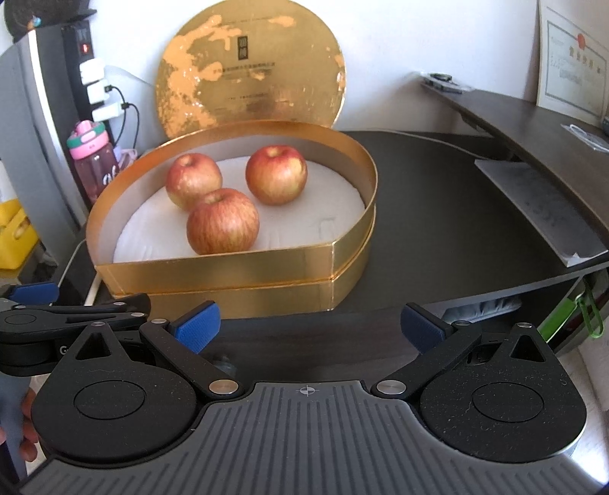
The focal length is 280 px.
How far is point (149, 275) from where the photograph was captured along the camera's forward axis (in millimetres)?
222

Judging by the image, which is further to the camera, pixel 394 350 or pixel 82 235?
pixel 82 235

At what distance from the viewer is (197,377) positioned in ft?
0.197

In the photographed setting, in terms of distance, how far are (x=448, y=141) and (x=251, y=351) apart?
1.947ft

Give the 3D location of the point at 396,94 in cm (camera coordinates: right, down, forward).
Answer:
(19.0, -33.0, 54.8)

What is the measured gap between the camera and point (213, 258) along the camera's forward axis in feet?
0.708

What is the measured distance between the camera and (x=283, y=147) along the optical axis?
357 millimetres

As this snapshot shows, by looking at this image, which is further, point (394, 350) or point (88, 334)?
point (394, 350)

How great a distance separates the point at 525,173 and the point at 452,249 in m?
0.344

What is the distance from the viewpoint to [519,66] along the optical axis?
46.0cm

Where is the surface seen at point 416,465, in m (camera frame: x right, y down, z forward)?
(0.018, 0.038, 0.034)

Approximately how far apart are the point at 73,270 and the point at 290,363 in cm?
33.7

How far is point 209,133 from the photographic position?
0.437 metres

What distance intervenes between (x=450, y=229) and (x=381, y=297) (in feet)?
0.506

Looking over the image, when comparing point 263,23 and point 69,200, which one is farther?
point 69,200

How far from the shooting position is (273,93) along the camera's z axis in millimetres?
446

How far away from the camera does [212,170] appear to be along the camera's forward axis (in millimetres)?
347
